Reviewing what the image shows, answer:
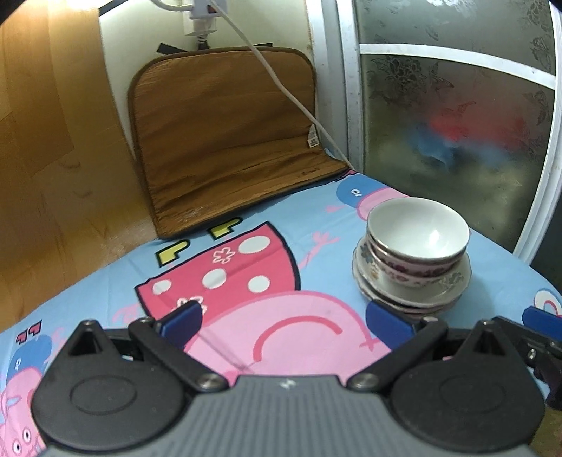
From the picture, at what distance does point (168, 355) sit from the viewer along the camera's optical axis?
70 millimetres

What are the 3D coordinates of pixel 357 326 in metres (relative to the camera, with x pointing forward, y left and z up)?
(0.220, -0.062, -0.075)

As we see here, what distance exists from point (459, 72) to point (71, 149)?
2.091 ft

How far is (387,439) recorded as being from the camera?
3.8 centimetres

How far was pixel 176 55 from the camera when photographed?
31.0 cm

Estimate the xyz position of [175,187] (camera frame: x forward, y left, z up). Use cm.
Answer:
(41.6, 19.4, 9.5)

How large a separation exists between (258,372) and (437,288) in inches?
6.49

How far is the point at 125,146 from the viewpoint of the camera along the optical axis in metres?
0.348

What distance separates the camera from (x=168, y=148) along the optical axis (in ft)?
1.244

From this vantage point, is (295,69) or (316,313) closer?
(316,313)

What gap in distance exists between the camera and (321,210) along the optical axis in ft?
1.216

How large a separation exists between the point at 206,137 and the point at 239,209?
0.139 meters

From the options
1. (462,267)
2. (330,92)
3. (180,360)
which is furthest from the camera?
(330,92)

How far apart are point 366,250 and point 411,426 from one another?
21.5 centimetres

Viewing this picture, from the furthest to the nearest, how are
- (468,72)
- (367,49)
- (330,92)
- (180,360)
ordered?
(330,92) > (367,49) > (468,72) > (180,360)

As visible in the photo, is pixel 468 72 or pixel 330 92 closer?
pixel 468 72

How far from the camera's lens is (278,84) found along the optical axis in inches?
13.41

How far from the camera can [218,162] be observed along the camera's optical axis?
0.444 m

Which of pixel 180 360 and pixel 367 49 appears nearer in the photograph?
pixel 180 360

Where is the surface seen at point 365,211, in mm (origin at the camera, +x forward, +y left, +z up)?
(356, -109, 43)

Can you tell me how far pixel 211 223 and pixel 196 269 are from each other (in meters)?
0.107

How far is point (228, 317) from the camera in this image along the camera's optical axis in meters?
0.245

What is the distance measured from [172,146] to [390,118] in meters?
0.421
